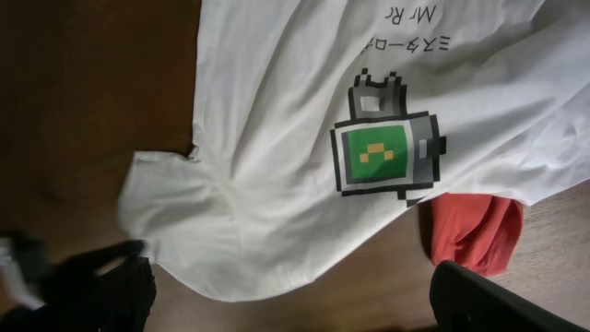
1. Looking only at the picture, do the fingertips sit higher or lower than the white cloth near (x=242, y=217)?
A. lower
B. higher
A. lower
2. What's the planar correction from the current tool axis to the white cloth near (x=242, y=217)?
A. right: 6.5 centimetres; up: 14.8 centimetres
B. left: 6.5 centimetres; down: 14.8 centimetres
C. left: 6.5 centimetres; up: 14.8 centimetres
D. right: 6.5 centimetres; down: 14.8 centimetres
B. left: 6.5 centimetres; down: 14.8 centimetres
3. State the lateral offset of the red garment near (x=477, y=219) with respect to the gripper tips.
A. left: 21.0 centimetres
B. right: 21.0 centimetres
B. right: 21.0 centimetres
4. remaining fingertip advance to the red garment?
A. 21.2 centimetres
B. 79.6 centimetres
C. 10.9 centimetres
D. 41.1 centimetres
A. 21.2 centimetres
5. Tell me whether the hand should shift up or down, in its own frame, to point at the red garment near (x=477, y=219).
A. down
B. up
A. down
